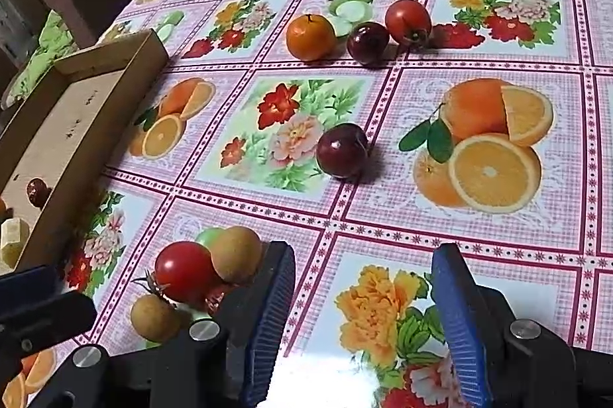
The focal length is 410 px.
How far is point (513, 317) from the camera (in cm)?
8.3
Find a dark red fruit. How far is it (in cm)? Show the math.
Location: (368, 40)
Endpoints: (357, 61), (376, 23)
Size in pixels = sqrt((376 - 357)**2 + (61 - 23)**2) = 42 px
Actual size ~ 2.9 cm
Depth = focal length * actual size / size in pixels = 410 * 2.9 / 42 = 28.3 cm
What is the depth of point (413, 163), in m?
0.212
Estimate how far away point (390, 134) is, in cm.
23.0
